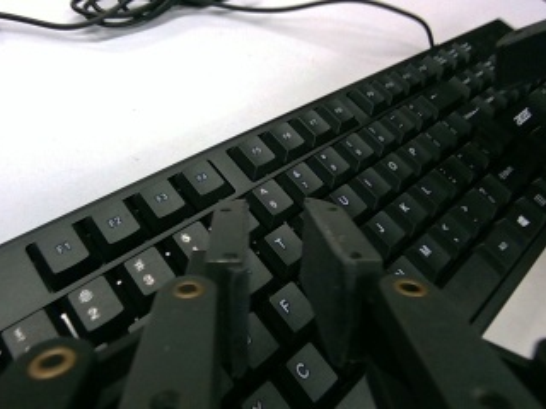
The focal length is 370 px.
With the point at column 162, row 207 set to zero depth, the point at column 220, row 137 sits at 6 cm.
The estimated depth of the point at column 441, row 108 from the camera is 22 cm.
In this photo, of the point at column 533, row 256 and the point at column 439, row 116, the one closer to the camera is the point at column 533, row 256.
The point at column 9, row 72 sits 18 cm from the camera.
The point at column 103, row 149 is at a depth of 17 cm.
